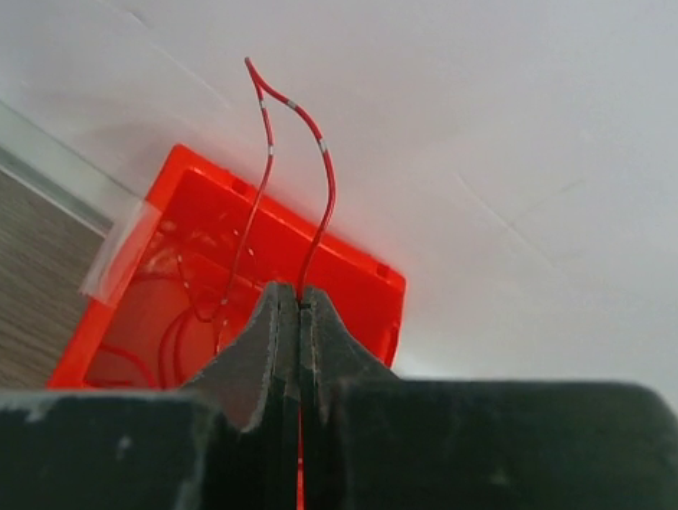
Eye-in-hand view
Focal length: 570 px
> I want the depth gap: how far behind point (382, 10) is point (258, 54)? Tell me briefly.
Estimated 3.2 cm.
> Roughly how far is point (258, 54) from point (105, 186) in the actual scene? Tell me briefly.
About 15.3 cm, straight-line.
> camera to point (228, 159) distance pls
Tell me briefly.
Looks like 27.3 cm.
> Distance of point (508, 36) from camera < 13 cm? Return a boolean.
False
> How far is point (439, 267) from me, looking through this camera? Answer in a sentence.
The depth is 28.8 cm.
> How much is the distance from point (228, 159) to point (508, 36)? Answer in a sentence.
They're about 14.8 cm apart.
> Camera distance of point (598, 179)? Answer in a sentence.
The camera is 20.8 cm from point (598, 179).
